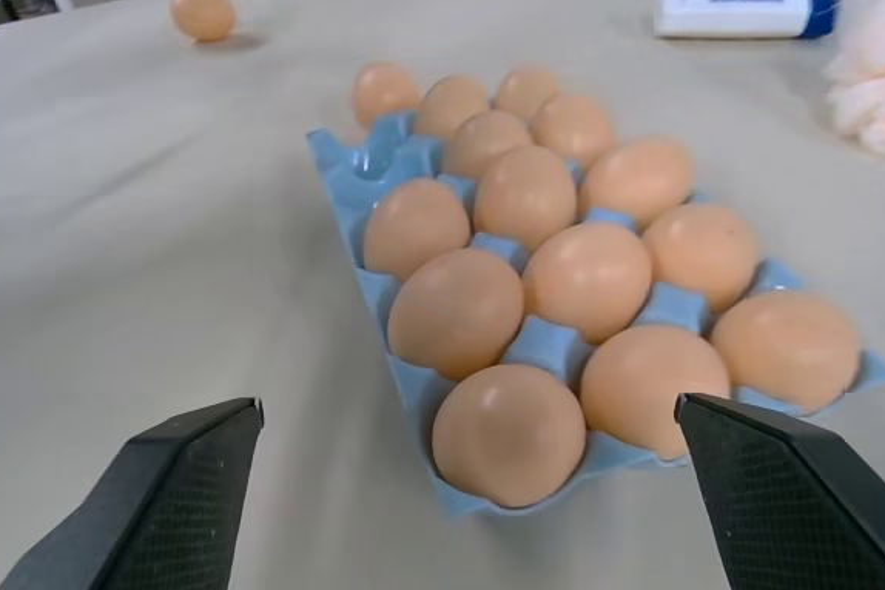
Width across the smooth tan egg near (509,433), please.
2.9 centimeters
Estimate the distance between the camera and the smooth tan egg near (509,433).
11.3 centimeters
